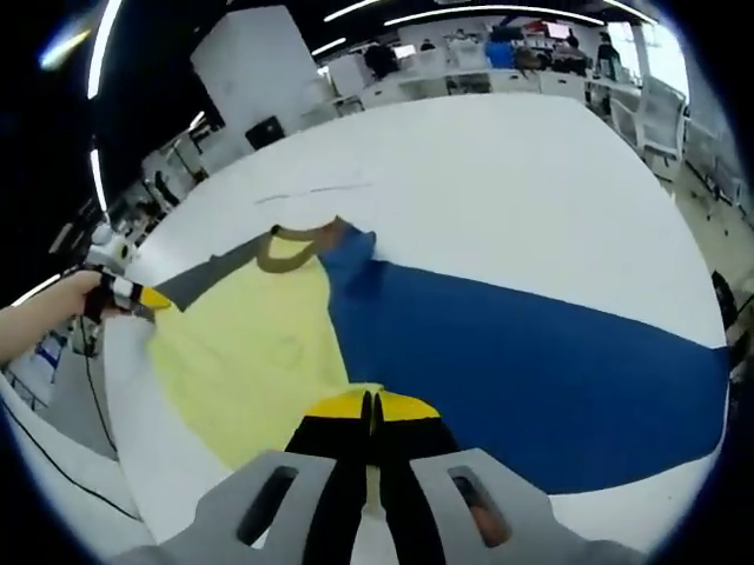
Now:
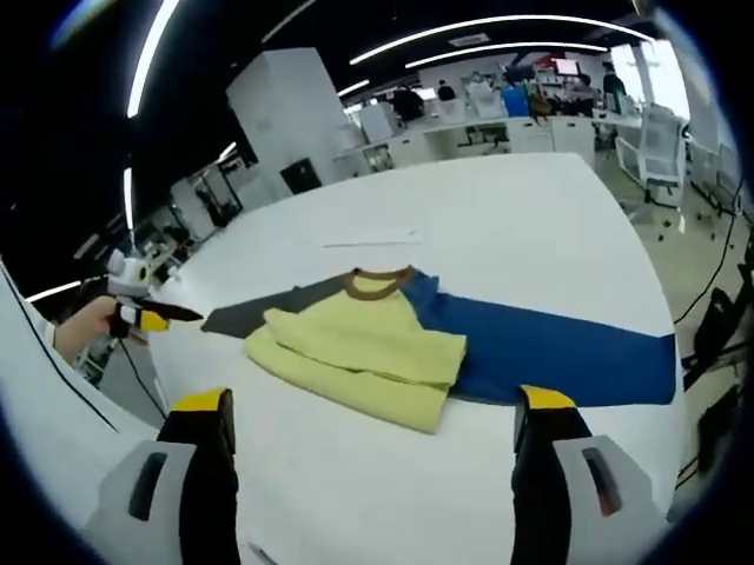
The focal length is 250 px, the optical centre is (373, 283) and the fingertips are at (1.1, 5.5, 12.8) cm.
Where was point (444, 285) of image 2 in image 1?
[383, 248]
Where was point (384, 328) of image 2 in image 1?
[284, 319]
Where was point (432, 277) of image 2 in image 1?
[367, 233]
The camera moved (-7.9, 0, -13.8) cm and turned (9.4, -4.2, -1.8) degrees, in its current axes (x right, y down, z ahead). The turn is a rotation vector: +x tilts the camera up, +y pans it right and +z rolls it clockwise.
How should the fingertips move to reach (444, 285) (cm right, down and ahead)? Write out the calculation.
Same point in image 1: (383, 248)
Lens distortion: small
Corrected for the turn = (383, 248) rotated by (-9.4, 4.2, 1.8) degrees = (402, 290)
Shift in x = 402 - 444 = -42 px
Pixels from centre = 402 - 373 = 29 px
Depth = (focal length * move right - pixels from centre * move ahead) / shift = (250 * (-7.9) - 29 * (-13.8)) / (-42) = (-1975 - (-400.2)) / (-42) = -1574.8 / (-42) = 37.5 cm
Right of the camera ≈ 11.0 cm
Down from the camera ≈ 0.4 cm
From the fingertips = (right, down, depth) - fingertips = (11.0, 0.4, 37.5) - (1.1, 5.5, 12.8) = (9.9, -5.1, 24.7) cm
If I closed now, would that point be between the fingertips? no
